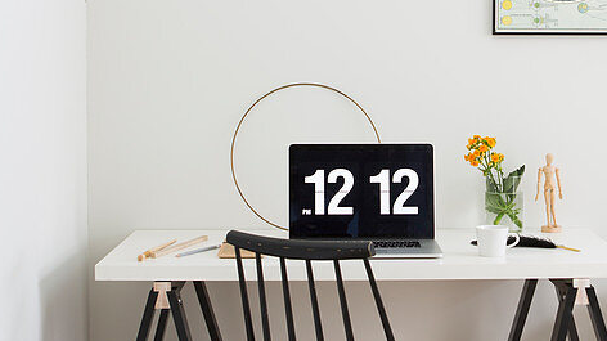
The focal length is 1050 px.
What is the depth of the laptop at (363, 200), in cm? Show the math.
Edges: (288, 200), (434, 200)
Actual span ≈ 35.7 cm
Apparent span = 434 - 288 = 146 px
Depth = focal length × actual span / apparent span = 1050 × 35.7 / 146 = 256.7 cm
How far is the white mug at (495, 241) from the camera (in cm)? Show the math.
Edges: (472, 240), (518, 240)
Actual span ≈ 11.0 cm
Apparent span = 518 - 472 = 46 px
Depth = focal length × actual span / apparent span = 1050 × 11.0 / 46 = 251.1 cm
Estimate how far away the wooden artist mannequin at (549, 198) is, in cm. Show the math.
Edges: (551, 153), (546, 232)
Actual span ≈ 21.0 cm
Apparent span = √((551 - 546)² + (232 - 153)²) = 79 px
Depth = focal length × actual span / apparent span = 1050 × 21.0 / 79 = 279.1 cm
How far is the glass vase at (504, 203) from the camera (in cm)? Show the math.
Edges: (520, 168), (518, 231)
Actual span ≈ 16.3 cm
Apparent span = √((520 - 518)² + (231 - 168)²) = 63 px
Depth = focal length × actual span / apparent span = 1050 × 16.3 / 63 = 271.7 cm
